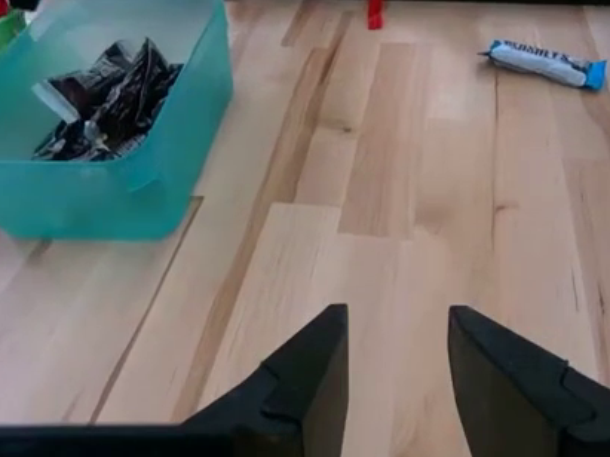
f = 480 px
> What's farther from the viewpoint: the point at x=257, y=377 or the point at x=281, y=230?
the point at x=281, y=230
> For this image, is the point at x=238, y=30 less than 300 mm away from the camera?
no
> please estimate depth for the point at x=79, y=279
276 mm
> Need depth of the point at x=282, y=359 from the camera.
77 mm
